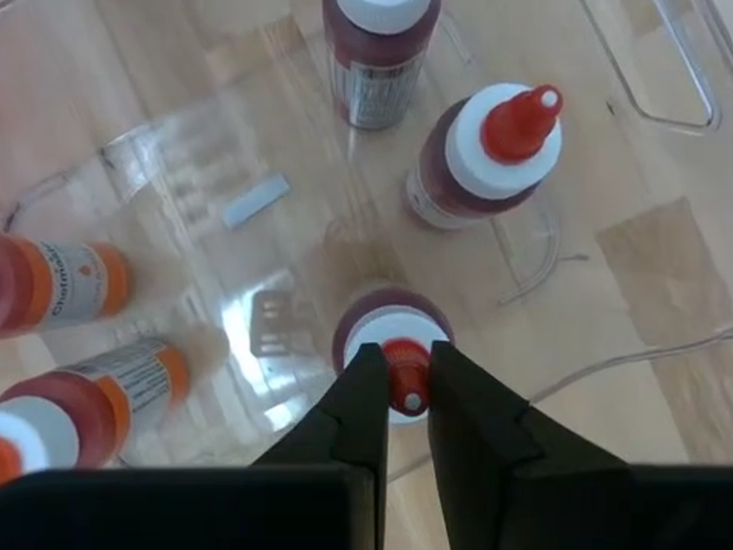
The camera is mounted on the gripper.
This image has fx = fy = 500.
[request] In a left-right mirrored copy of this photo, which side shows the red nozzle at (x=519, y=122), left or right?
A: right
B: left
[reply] B
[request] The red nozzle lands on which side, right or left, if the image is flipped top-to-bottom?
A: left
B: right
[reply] B
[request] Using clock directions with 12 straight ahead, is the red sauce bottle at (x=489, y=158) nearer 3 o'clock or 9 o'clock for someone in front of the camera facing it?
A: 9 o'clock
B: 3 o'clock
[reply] A
